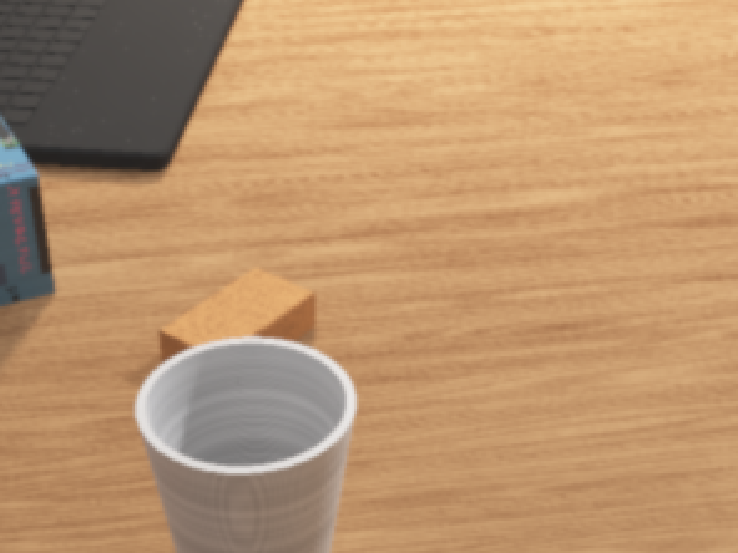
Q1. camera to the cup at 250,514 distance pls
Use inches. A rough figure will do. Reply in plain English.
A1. The distance from the camera to the cup at 250,514 is 19 in.

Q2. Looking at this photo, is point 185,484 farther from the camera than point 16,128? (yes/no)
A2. No.

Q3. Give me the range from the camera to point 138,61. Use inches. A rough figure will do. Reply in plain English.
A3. The z-distance from the camera to point 138,61 is 36 in.

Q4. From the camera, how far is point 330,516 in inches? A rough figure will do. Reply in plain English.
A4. Point 330,516 lies at roughly 20 in from the camera.

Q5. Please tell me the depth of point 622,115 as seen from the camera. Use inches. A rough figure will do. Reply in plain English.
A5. From the lens, point 622,115 is about 34 in away.

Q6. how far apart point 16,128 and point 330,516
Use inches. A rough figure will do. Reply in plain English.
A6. Straight-line distance, point 16,128 to point 330,516: 16 in.

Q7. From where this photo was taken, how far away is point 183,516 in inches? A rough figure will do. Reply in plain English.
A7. From the look of it, point 183,516 is 19 in from the camera.

